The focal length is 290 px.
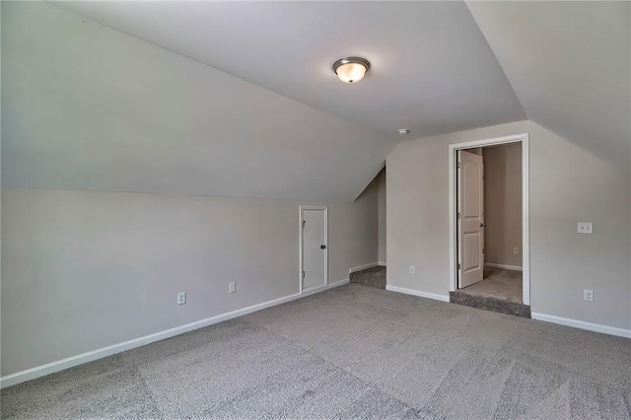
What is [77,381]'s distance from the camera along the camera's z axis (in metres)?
2.20

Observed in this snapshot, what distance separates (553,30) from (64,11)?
2.44m

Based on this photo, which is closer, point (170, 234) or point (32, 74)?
point (32, 74)

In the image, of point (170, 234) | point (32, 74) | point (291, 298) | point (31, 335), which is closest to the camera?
point (32, 74)

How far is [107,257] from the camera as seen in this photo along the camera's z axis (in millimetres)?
2592

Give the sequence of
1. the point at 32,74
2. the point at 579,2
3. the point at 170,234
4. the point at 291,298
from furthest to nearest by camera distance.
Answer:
the point at 291,298
the point at 170,234
the point at 32,74
the point at 579,2

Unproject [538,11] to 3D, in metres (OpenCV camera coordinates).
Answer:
(0.88, -0.78, 1.16)

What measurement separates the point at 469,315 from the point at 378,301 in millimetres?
1117

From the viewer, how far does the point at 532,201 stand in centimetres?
339

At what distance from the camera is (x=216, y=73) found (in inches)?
90.4

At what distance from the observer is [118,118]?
2209 millimetres

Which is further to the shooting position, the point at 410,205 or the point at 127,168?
the point at 410,205

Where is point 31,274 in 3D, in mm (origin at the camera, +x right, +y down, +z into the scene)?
(-2163, 491, 2242)

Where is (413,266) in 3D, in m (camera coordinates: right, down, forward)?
(1.45, 0.84, 4.36)

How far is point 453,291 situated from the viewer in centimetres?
397

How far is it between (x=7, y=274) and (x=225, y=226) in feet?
5.79

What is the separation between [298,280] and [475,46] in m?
3.37

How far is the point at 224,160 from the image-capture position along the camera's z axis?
9.92 ft

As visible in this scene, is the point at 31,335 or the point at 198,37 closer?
the point at 198,37

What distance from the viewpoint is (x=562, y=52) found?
1.36 m

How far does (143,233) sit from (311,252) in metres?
2.30

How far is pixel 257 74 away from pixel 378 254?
4.37 meters

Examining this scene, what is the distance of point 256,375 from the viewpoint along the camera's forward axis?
7.34ft
